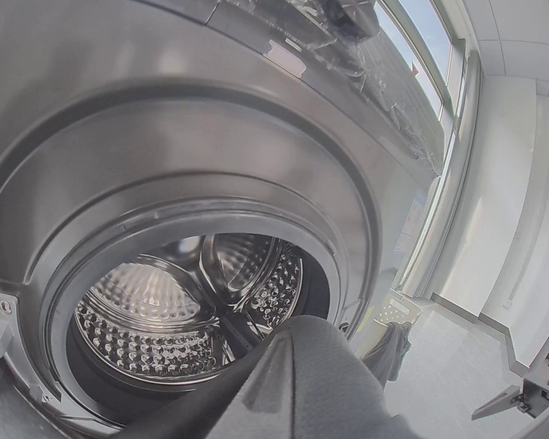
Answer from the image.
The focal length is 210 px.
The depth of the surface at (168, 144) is 4.2 inches.
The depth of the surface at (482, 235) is 57.3 inches.
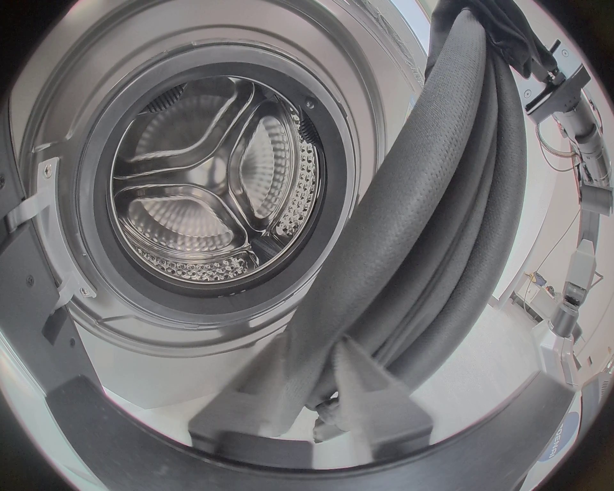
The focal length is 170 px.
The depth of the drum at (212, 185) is 14.3 inches.
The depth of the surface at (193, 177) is 12.7 inches.
